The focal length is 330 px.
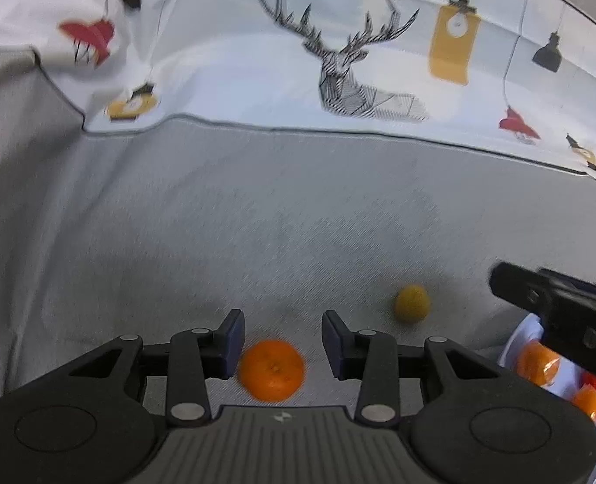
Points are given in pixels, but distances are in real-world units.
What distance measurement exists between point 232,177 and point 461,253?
0.204 meters

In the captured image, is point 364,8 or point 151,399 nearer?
point 151,399

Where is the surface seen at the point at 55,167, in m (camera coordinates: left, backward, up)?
(0.218, -0.227, 0.067)

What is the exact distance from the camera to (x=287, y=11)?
313mm

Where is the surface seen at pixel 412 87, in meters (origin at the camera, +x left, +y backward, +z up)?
(-0.140, -0.344, 0.186)

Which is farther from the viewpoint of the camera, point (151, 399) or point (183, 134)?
point (183, 134)

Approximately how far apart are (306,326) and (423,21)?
37.8 cm

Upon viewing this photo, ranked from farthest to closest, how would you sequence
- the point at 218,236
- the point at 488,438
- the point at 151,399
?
the point at 218,236, the point at 151,399, the point at 488,438

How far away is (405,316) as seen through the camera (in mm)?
221

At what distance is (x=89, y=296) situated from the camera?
19.8 cm

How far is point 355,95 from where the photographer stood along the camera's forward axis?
0.328 m

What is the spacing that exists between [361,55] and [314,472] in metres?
0.410

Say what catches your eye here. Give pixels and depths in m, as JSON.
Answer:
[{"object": "printed cloth", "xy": [336, 57], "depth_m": 0.343}, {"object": "orange", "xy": [271, 369], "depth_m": 0.172}, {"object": "small yellow fruit", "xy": [412, 303], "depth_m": 0.220}, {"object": "white plate", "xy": [523, 330], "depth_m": 0.203}]

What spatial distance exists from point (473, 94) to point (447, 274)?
27.2cm

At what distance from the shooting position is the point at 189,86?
0.300 meters

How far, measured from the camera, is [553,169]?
31.9cm

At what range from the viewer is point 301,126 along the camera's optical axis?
296mm

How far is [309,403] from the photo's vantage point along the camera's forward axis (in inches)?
7.53
